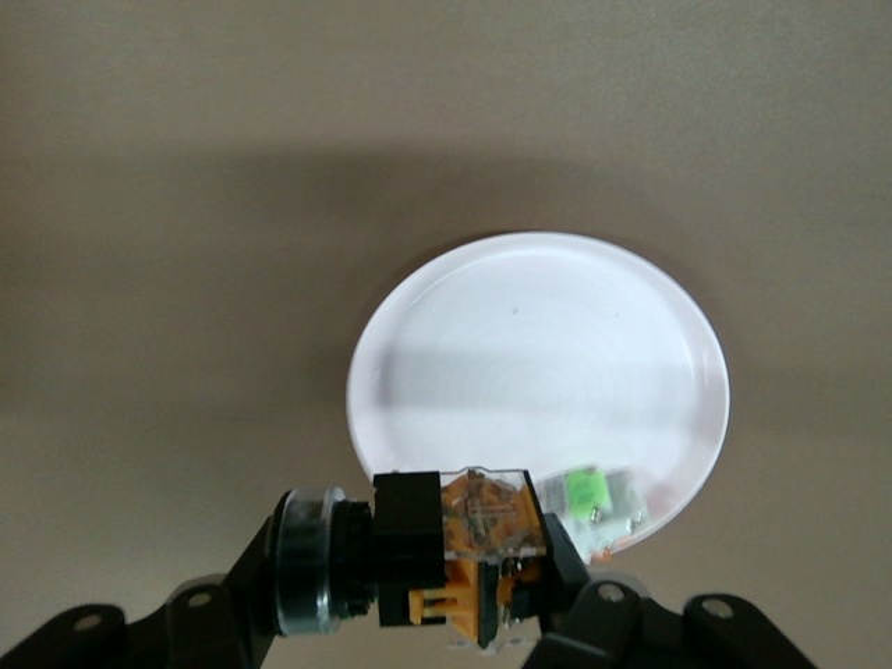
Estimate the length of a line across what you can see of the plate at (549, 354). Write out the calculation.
Actual span ≈ 17.7 cm
Edges: (368, 325), (725, 428)
Span in the image = sqrt((725 - 368)^2 + (428 - 325)^2) = 372 px
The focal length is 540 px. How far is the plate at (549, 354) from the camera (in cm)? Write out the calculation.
Distance from the camera = focal length * actual span / span in the image = 540 * 17.7 / 372 = 25.7 cm
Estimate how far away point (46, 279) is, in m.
0.29
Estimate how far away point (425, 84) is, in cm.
23.1
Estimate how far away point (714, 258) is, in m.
0.24
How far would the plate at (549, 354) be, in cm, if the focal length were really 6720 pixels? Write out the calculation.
Distance from the camera = focal length * actual span / span in the image = 6720 * 17.7 / 372 = 319.7 cm
